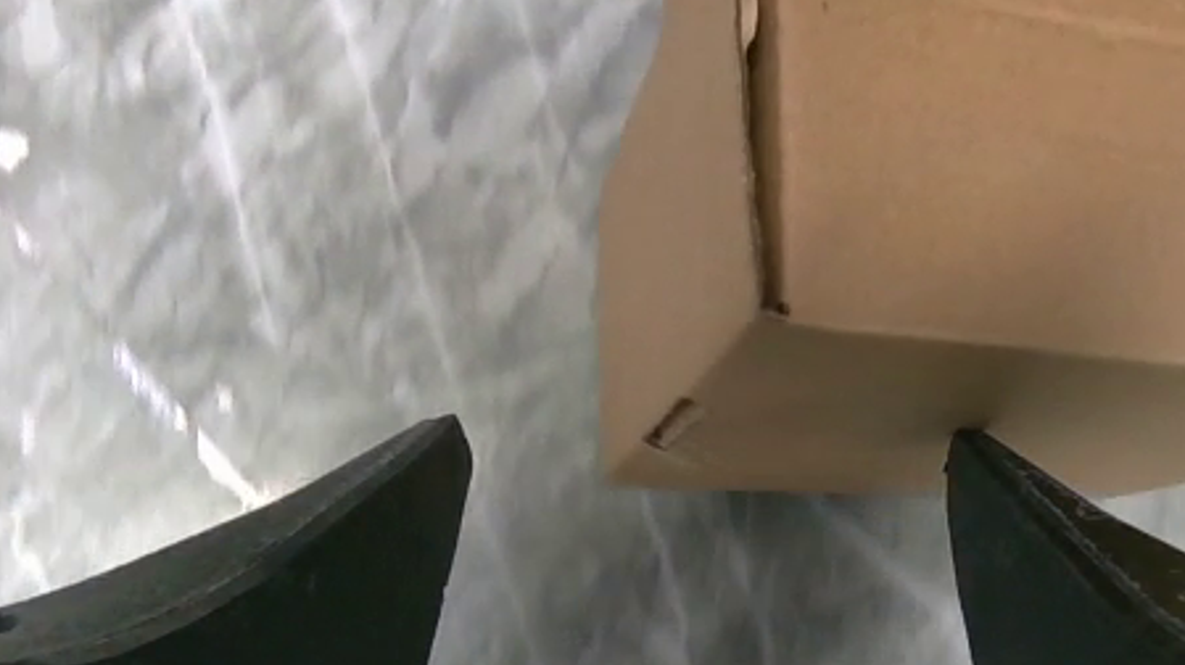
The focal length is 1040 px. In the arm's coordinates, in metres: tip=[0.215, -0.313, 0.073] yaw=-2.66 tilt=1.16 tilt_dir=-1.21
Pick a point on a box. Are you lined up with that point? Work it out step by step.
Box: at (1043, 130)
Where the gripper would land if it went straight down: (702, 451)
Offset right in the image ≈ 0.031 m
Offset up in the image ≈ 0.033 m
Image right, in the arm's axes = (cos(yaw), sin(yaw)) = (cos(-2.66), sin(-2.66)) = (-0.886, -0.463)
Image up, in the arm's axes = (-sin(yaw), cos(yaw)) = (0.463, -0.886)
Move = offset right · image right + offset up · image up = 0.031 · (-0.886, -0.463) + 0.033 · (0.463, -0.886) = (-0.012, -0.044) m
Target = tip + move = (0.215, -0.313) + (-0.012, -0.044) = (0.203, -0.357) m
Distance to move = √((-0.012)² + (-0.044)²) = 0.046 m
Lined up (within 0.02 m)? 0.046 ≥ 0.02, so no
